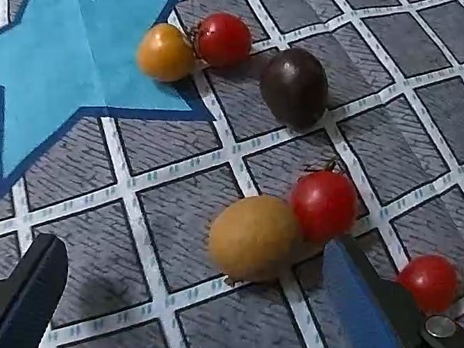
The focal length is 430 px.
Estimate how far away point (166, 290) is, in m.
0.127
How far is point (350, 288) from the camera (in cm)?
9.4
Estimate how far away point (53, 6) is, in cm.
19.8
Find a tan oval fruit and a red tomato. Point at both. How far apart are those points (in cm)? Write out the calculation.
Tan oval fruit: at (253, 233), depth ≈ 11.5 cm
Red tomato: at (427, 277), depth ≈ 11.0 cm
Offset across the image ≈ 5.6 cm
Depth offset = 11.5 − 11.0 = 0.5 cm
Distance = √(offset across the image² + depth offset²) = √(5.6² + 0.5²) = 5.6 cm
